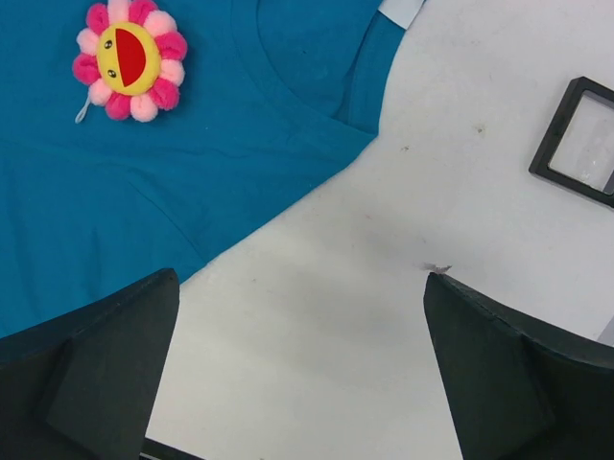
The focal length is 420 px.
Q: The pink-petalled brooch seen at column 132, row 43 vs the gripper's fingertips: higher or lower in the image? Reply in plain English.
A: The pink-petalled brooch seen at column 132, row 43 is higher in the image.
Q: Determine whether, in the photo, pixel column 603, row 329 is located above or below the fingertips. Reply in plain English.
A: Pixel column 603, row 329 appears below the fingertips in the photo.
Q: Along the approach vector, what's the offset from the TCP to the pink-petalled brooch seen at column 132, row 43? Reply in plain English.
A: Looking down the gripper's axis, the fingertips are behind the pink-petalled brooch seen at column 132, row 43 by 5.8 in.
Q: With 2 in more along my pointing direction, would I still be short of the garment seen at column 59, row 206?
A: Yes.
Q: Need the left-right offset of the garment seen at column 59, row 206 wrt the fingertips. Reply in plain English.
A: The lateral shift required before the jaws line up with the garment seen at column 59, row 206 is 6.3 in to the left.
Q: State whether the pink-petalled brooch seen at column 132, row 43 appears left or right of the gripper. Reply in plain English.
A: For alignment with the pink-petalled brooch seen at column 132, row 43, the direction of travel is left.
